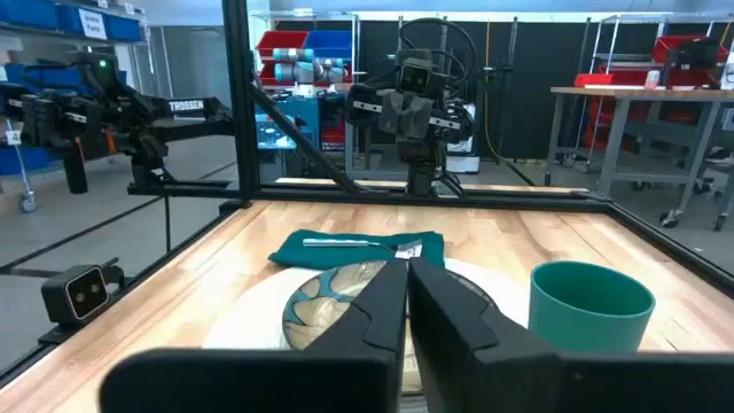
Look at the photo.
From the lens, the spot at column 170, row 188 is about 0.81 meters away.
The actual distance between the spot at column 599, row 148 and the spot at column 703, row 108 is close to 1.28 meters.
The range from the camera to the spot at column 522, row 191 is 0.81 meters.
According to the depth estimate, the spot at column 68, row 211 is 3.03 meters from the camera.
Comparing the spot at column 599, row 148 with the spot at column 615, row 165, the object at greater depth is the spot at column 599, row 148.
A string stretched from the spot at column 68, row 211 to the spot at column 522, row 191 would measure 3.58 meters.
